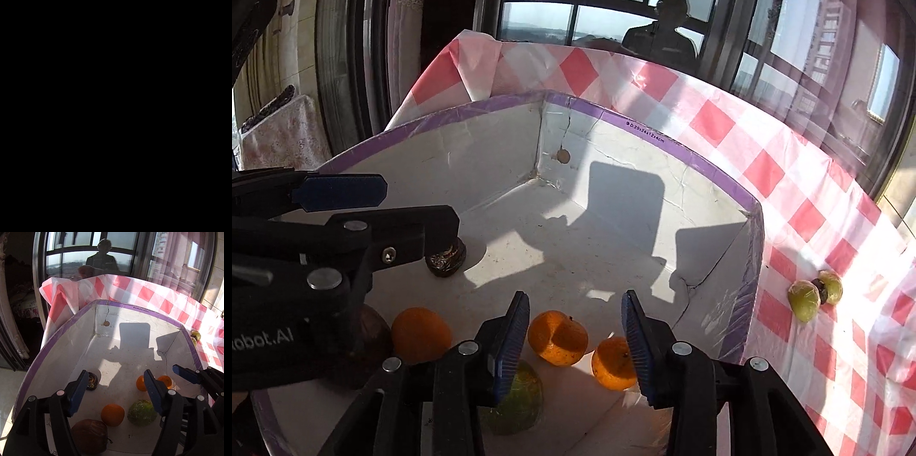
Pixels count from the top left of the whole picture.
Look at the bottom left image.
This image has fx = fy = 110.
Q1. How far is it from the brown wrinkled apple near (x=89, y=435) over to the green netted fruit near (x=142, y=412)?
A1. About 10.6 cm

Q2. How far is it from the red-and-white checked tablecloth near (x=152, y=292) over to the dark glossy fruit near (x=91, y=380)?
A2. About 40.7 cm

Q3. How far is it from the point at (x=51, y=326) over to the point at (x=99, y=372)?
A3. About 15.2 cm

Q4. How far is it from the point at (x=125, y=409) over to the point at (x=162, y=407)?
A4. About 16.1 cm

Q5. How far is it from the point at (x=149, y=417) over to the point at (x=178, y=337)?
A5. About 20.8 cm

